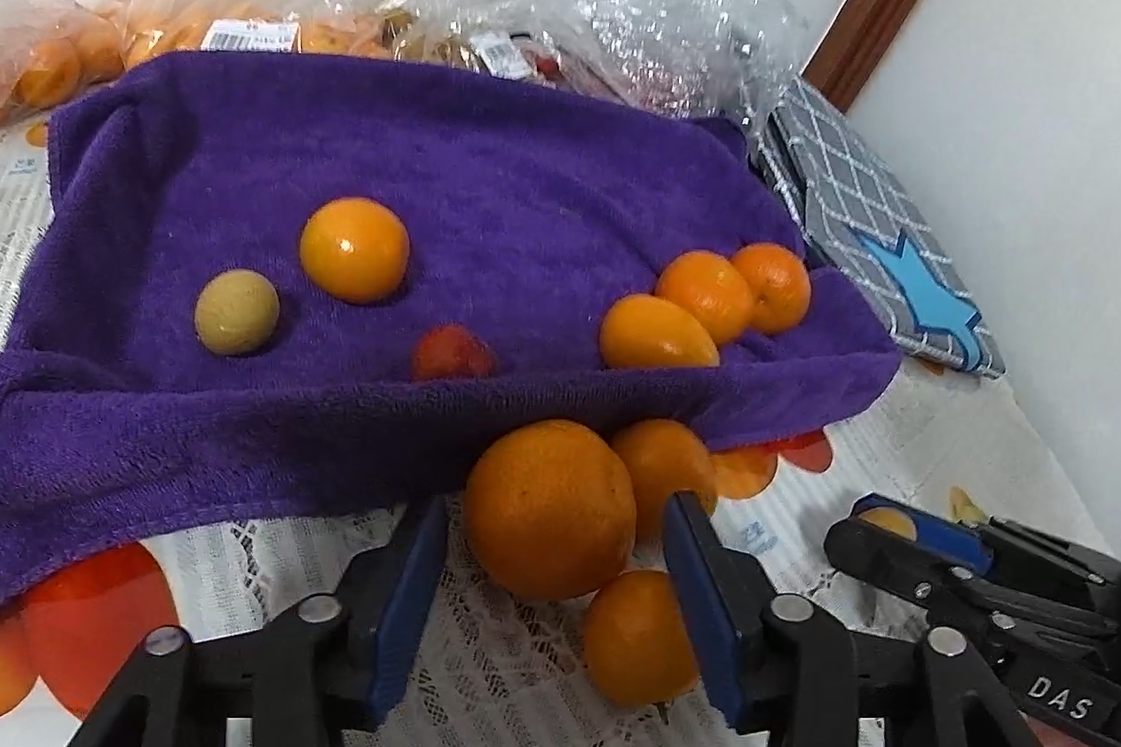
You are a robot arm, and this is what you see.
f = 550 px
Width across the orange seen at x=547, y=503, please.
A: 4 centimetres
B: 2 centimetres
A
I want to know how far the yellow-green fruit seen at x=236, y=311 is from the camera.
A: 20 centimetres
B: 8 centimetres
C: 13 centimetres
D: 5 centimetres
C
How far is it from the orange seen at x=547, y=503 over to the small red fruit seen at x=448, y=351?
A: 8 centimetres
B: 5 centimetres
B
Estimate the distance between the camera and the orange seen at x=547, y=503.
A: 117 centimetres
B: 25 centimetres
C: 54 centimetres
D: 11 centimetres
D
